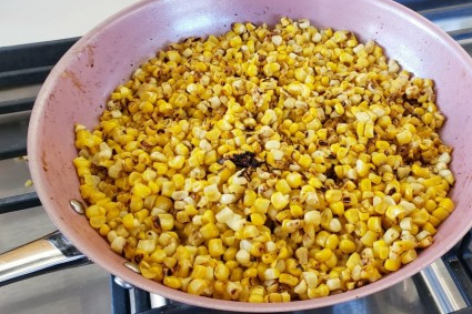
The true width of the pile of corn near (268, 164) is 23 centimetres.
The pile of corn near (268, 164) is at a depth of 50 centimetres.
